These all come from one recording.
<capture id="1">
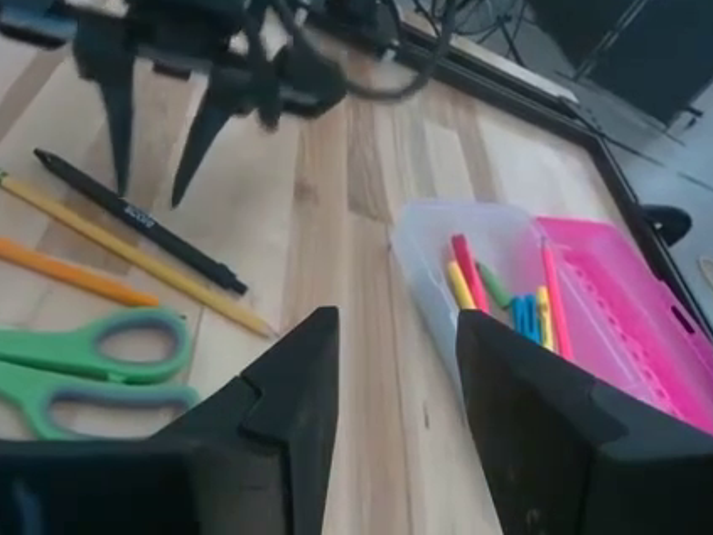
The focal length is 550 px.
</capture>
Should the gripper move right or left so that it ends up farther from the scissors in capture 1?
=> right
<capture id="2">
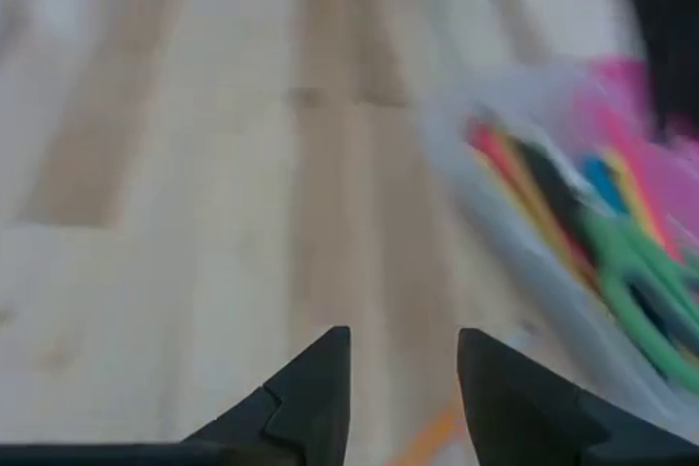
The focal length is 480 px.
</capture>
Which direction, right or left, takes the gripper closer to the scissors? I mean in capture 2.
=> right
